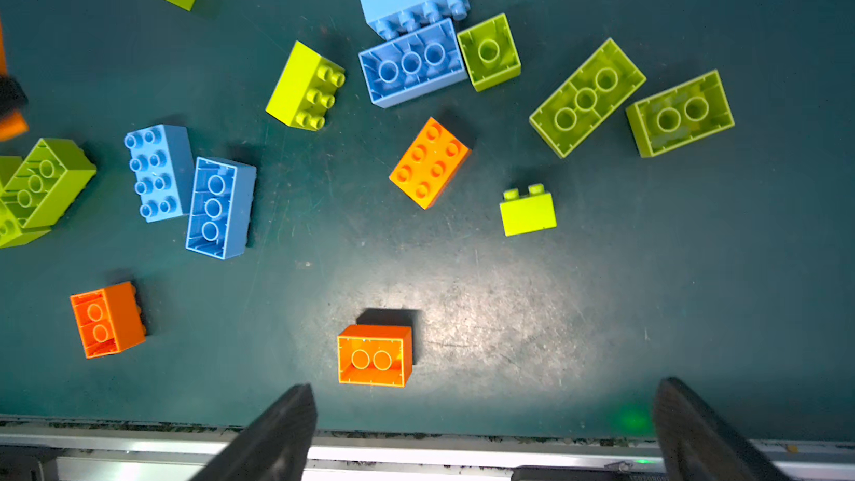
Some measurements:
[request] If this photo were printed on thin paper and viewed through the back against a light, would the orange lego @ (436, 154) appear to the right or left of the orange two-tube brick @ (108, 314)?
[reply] Left.
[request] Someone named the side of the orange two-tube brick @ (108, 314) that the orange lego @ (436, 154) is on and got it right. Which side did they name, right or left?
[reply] Right.
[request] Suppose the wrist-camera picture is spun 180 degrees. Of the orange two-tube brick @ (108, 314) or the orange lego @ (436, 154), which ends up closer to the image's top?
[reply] The orange two-tube brick.
